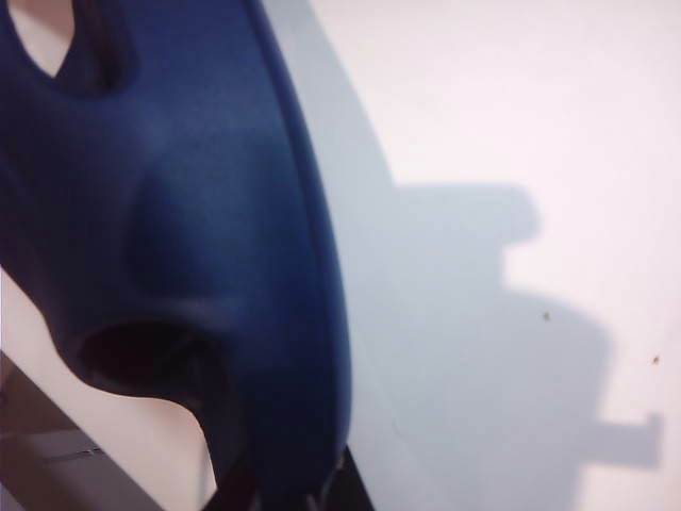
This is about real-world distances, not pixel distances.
distance from the point at (415,124) to the point at (663,217) ... 11.1 cm
the point at (663,217) camera distance ... 19.7 cm
camera-to-point at (553,121) distance ... 21.3 cm
distance from camera to the point at (415,124) ... 23.0 cm
depth reading for the point at (483,92) ... 22.3 cm
camera range to the point at (382,76) ... 23.7 cm
the point at (536,95) range from camera ... 21.7 cm
